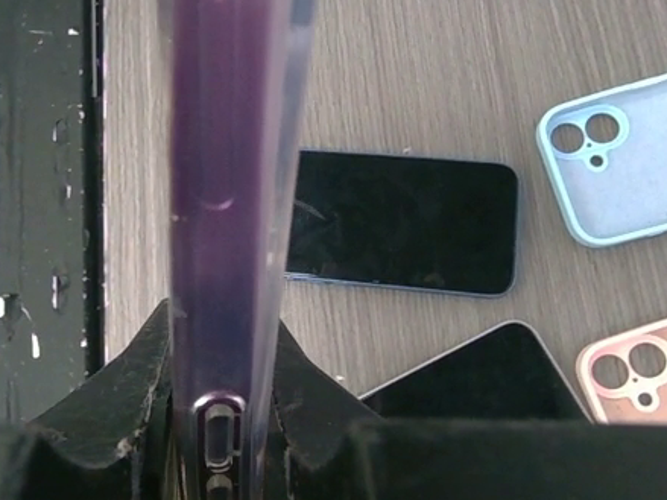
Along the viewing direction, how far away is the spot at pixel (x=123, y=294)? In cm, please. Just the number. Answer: 35.9
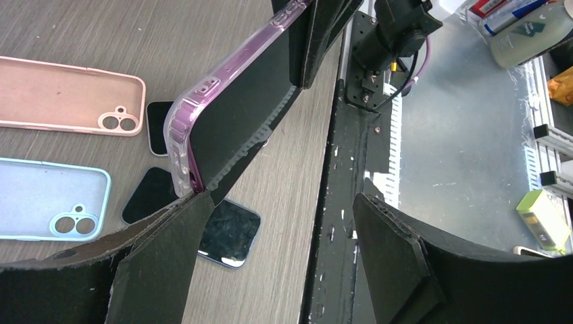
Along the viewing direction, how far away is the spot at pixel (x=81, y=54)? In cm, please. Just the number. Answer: 34.3
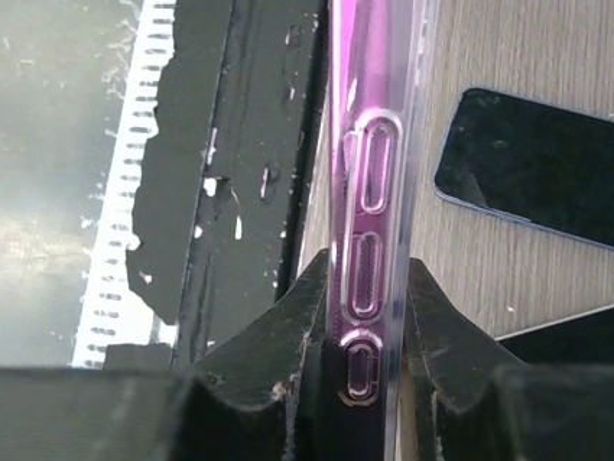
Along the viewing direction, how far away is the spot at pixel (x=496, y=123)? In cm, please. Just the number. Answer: 35.3
